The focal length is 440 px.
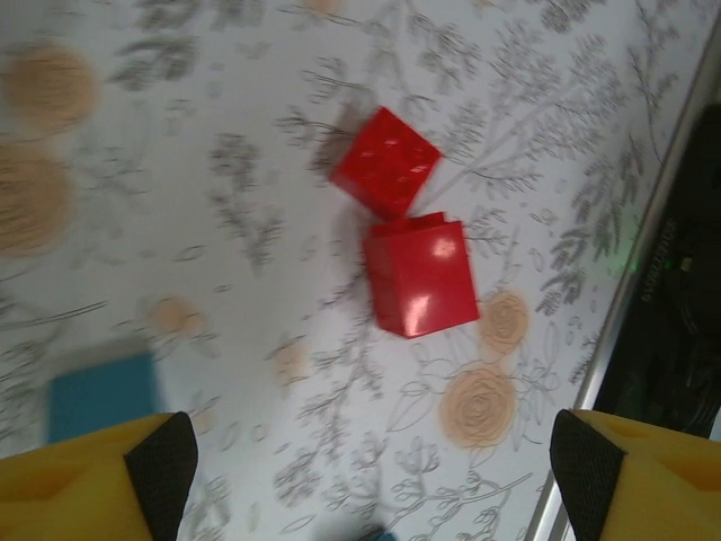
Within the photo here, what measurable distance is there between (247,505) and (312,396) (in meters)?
0.049

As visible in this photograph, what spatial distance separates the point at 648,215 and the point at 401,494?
190 millimetres

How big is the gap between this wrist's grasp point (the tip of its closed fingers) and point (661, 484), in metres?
0.052

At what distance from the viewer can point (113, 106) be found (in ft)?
0.511

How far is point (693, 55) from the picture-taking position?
242mm

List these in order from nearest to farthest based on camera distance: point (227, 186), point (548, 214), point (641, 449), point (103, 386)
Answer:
point (641, 449) → point (103, 386) → point (227, 186) → point (548, 214)

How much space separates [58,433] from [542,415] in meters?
0.199

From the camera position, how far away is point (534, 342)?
0.211m

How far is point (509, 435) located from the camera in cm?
20.8

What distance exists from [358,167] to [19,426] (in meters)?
0.148

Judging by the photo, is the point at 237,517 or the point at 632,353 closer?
the point at 237,517

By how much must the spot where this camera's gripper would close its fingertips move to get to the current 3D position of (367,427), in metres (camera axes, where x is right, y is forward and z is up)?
(0.000, 0.092, -0.032)

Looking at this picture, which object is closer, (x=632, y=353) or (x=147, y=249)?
(x=147, y=249)

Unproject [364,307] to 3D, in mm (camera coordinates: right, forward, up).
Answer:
(0, 185, -15)

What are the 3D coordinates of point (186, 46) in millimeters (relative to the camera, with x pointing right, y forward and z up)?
(-67, 163, 84)

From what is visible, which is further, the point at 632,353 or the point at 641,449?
the point at 632,353

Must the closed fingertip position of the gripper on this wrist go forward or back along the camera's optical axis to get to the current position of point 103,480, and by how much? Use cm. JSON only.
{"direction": "back", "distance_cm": 3.0}

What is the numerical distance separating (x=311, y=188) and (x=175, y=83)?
63 mm

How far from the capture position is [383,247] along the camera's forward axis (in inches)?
6.33

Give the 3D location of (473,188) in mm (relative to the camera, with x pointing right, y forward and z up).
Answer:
(50, 201, 38)

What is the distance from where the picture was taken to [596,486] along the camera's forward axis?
0.250 ft

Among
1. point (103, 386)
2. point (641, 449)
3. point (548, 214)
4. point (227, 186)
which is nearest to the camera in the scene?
point (641, 449)

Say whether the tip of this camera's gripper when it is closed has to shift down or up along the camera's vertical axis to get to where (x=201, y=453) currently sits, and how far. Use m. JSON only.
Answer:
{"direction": "down", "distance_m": 0.035}

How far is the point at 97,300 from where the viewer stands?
155mm

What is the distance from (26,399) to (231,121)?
0.122m

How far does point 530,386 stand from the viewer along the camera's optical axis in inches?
8.30

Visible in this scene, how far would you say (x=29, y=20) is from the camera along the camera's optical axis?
5.83 inches
